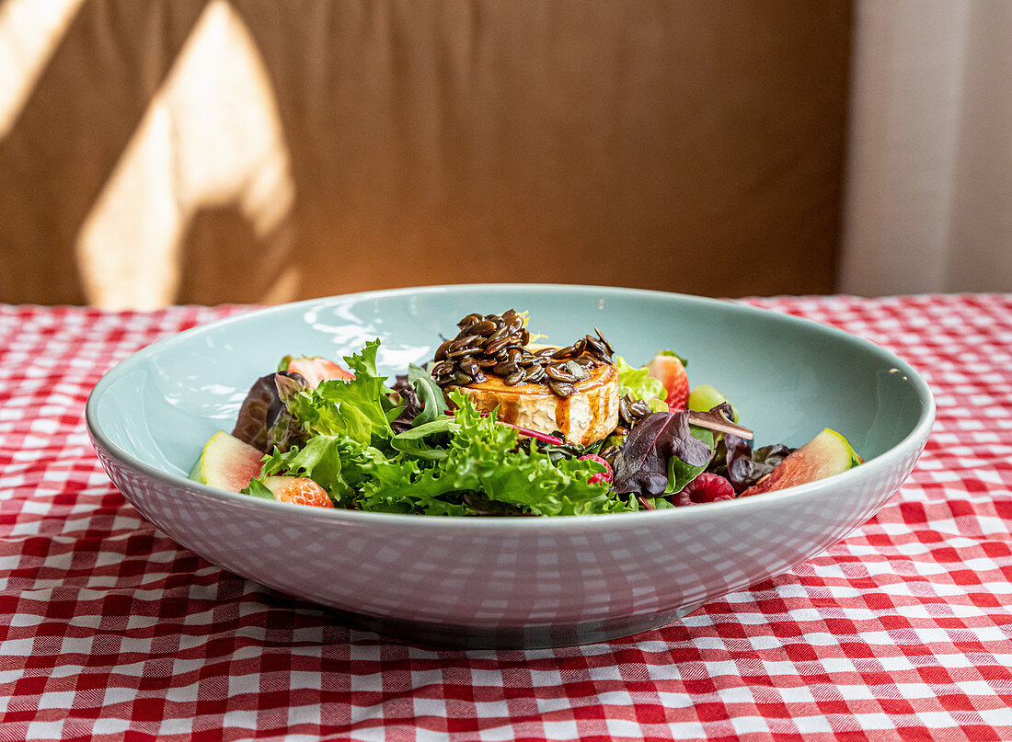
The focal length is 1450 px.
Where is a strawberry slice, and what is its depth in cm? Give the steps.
Position in the image: (297, 490)
Endpoints: (263, 480), (333, 504)
Size in pixels = sqrt((333 - 263)^2 + (504 - 480)^2) = 74 px
Physical size ≈ 2.3 cm
Distance = focal length * physical size / size in pixels = 1450 * 2.3 / 74 = 45.1 cm
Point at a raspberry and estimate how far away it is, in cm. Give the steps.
Position in the image: (705, 490)
Endpoints: (672, 498), (730, 485)
Size in pixels = sqrt((730 - 672)^2 + (498 - 485)^2) = 59 px
Physical size ≈ 2.1 cm
Distance = focal length * physical size / size in pixels = 1450 * 2.1 / 59 = 51.6 cm
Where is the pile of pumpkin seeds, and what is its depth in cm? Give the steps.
Position in the image: (514, 356)
Endpoints: (437, 349), (611, 362)
Size in pixels = sqrt((611 - 437)^2 + (362 - 349)^2) = 174 px
Physical size ≈ 6.6 cm
Distance = focal length * physical size / size in pixels = 1450 * 6.6 / 174 = 55.0 cm
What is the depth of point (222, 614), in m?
0.455
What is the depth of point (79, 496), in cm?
54.1
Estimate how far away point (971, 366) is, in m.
0.698
